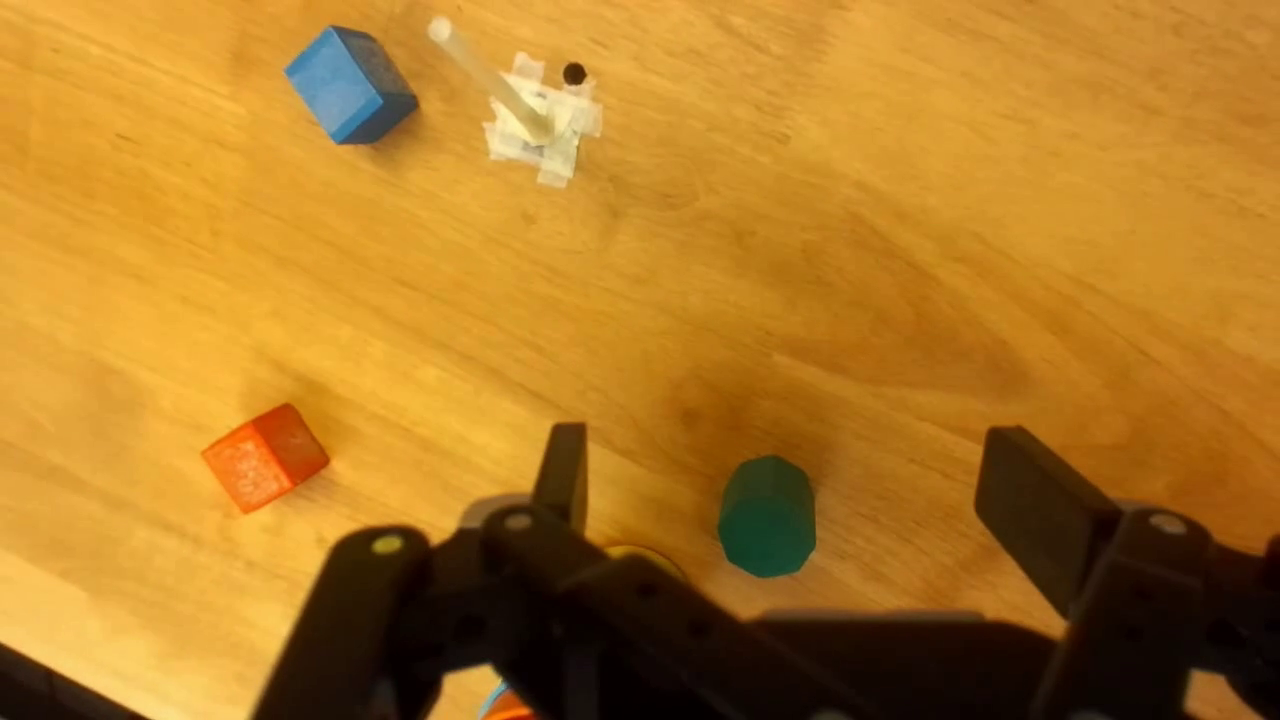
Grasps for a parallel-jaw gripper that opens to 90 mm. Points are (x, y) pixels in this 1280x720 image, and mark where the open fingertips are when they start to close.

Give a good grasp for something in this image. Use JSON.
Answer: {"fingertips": [[699, 495], [839, 509]]}

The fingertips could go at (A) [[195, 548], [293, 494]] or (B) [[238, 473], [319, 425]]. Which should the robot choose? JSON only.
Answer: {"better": "B", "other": "finger_hits_object"}

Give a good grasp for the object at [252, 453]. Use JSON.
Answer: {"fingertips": [[240, 397], [312, 502]]}

